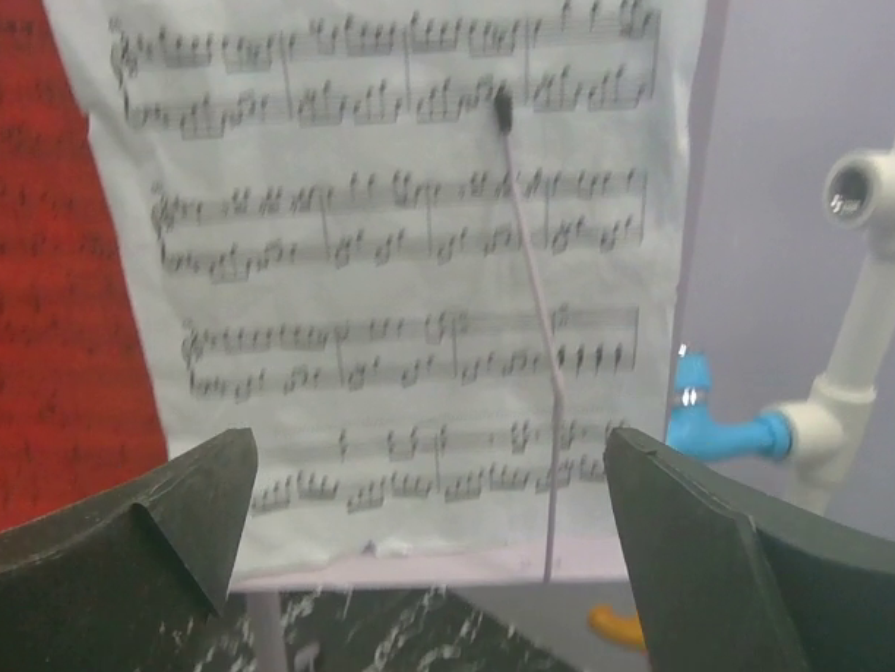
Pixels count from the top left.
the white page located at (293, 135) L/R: left
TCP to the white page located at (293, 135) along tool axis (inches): 5
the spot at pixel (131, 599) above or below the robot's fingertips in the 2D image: below
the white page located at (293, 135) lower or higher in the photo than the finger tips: higher
